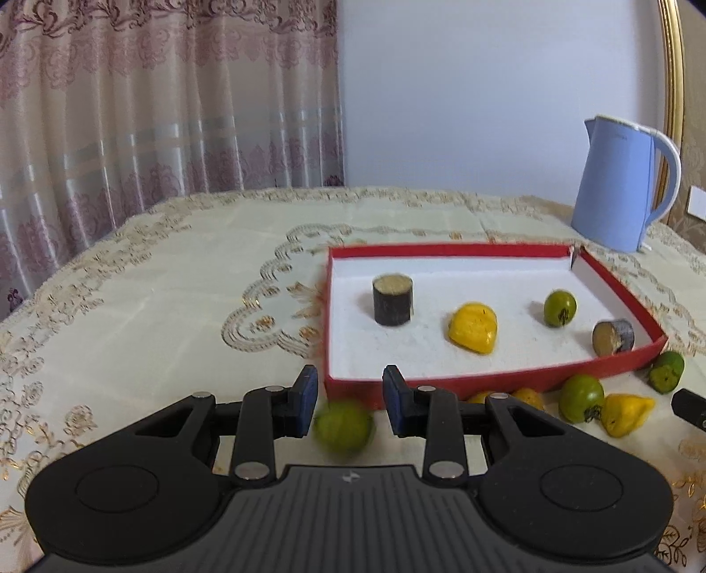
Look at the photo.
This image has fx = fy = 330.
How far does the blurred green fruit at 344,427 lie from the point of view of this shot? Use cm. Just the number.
16.9

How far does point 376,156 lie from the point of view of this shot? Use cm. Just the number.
130.2

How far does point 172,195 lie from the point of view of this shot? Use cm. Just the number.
80.2

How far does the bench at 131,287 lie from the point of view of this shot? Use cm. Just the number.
34.7

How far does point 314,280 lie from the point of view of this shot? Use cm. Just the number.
35.5

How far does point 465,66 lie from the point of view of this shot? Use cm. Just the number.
97.6

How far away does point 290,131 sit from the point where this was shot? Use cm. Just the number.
114.7

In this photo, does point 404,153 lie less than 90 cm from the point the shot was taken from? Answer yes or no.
no

